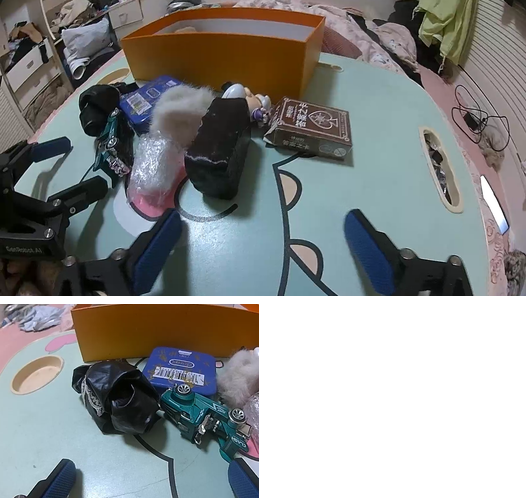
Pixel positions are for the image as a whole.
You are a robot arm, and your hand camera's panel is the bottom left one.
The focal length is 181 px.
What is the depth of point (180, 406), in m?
0.12
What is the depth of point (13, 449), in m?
0.12
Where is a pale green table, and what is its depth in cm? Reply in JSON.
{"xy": [99, 466], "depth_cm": 11.3}
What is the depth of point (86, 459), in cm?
11.7
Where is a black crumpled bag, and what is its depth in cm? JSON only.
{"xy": [117, 394], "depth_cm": 10.1}
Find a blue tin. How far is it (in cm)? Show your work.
Location: (181, 370)
Edge pixels: (143, 369), (216, 374)
Size in the image = √((216 - 143)² + (374 - 369)²) = 73 px
Actual size ≈ 6.1 cm
Distance = focal length · actual size / size in the image = 181 · 6.1 / 73 = 15.1 cm
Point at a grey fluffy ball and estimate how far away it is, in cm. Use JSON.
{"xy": [238, 376], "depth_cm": 13.1}
